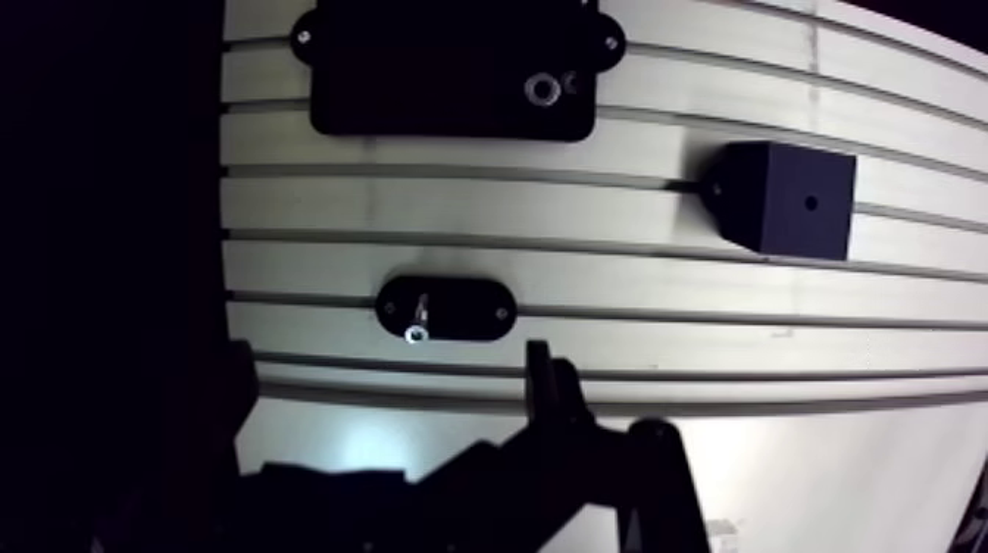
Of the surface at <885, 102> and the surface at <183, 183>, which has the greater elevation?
The surface at <183, 183>.
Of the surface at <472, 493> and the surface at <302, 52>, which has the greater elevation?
The surface at <472, 493>.
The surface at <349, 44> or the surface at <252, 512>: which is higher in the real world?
The surface at <252, 512>.
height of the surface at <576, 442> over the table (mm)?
303 mm.
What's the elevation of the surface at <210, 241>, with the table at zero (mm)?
15 mm.
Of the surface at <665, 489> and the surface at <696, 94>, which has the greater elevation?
The surface at <665, 489>.
